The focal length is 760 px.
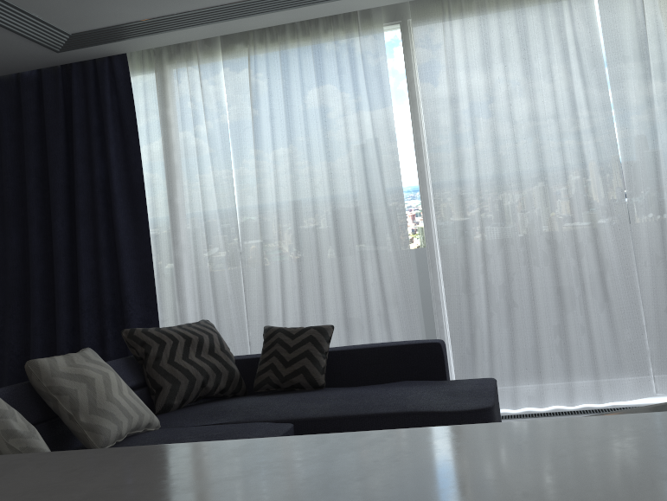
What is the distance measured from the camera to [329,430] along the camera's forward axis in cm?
333

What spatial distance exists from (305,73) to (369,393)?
7.43ft

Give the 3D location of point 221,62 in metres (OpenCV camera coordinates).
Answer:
(-0.75, -1.26, 5.08)

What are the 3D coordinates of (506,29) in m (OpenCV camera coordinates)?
(1.07, -1.36, 4.63)

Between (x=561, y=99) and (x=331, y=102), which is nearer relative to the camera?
(x=561, y=99)

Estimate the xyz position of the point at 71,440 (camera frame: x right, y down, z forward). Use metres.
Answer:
(-1.09, 0.79, 3.23)

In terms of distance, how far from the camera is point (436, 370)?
4.07m

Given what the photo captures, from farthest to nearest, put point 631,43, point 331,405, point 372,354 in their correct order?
point 631,43 → point 372,354 → point 331,405

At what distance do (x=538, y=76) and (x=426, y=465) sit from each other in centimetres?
447

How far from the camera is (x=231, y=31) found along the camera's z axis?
16.1ft

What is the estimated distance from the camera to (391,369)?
4120mm

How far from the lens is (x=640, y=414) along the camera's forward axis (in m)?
0.52

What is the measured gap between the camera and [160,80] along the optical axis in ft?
16.8

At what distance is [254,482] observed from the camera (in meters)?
0.45

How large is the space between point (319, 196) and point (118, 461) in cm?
439

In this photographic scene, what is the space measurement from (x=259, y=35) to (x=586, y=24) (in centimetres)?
208

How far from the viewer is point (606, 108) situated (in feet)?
14.6

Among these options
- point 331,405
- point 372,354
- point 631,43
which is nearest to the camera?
point 331,405

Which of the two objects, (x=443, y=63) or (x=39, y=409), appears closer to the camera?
(x=39, y=409)

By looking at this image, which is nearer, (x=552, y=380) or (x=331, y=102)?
(x=552, y=380)

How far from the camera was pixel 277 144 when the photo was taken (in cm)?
498

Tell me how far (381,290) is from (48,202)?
2405 millimetres

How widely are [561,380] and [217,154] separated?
2592mm
